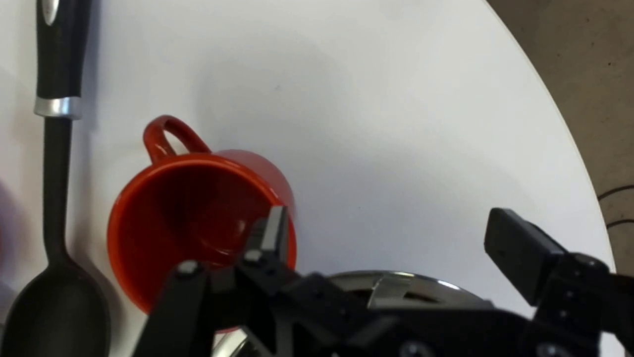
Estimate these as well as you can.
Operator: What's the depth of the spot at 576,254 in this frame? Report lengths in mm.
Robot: 121 millimetres.
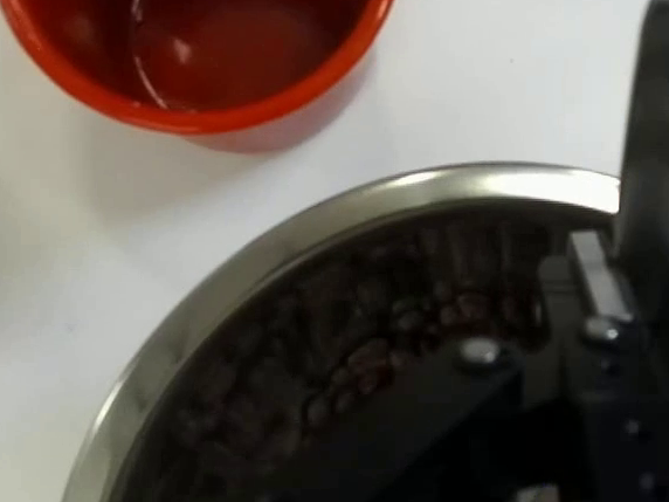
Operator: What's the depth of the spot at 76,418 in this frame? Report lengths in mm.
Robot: 279 millimetres.
